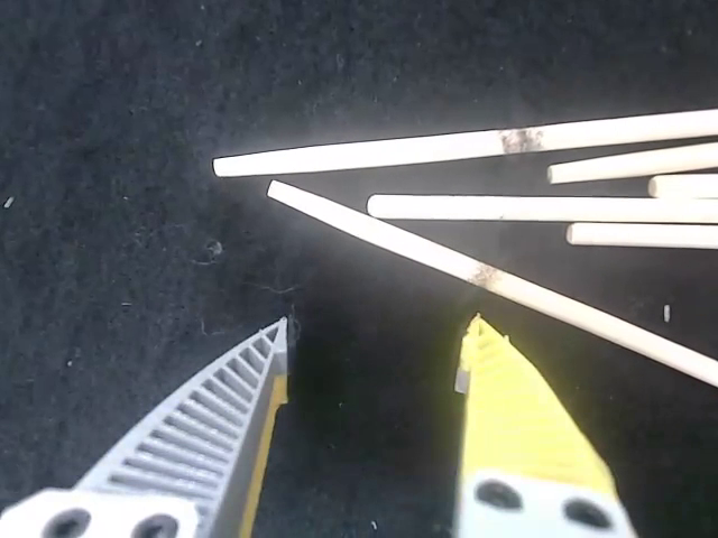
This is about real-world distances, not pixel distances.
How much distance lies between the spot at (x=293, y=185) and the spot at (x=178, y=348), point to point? 4.3 cm
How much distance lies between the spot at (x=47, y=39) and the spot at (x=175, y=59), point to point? 2.8 cm
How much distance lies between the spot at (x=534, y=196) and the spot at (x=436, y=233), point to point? 2.1 cm
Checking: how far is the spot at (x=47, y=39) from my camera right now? 10.7 cm
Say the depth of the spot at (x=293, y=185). 10.7 cm
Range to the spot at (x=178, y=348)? 10.9 cm
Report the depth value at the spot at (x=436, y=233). 10.6 cm
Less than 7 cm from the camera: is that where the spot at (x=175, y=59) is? no
